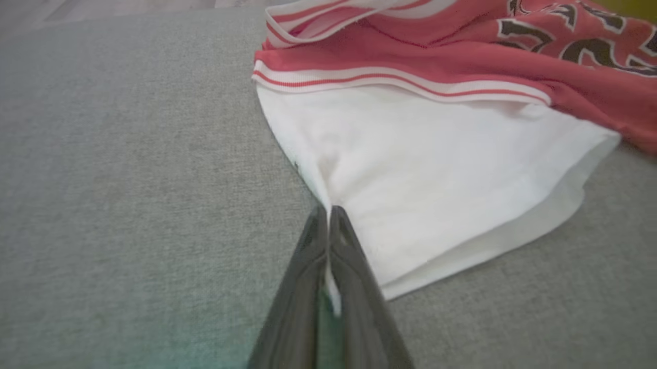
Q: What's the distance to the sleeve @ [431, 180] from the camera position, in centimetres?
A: 11.2 centimetres.
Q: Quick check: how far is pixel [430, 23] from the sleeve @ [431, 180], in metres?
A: 0.087 metres.
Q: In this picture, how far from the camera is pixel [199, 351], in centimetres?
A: 7.5 centimetres.
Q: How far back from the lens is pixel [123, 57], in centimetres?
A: 16.2 centimetres.
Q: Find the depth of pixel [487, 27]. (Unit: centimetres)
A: 13.4 centimetres.
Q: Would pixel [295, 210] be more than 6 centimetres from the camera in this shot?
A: Yes.
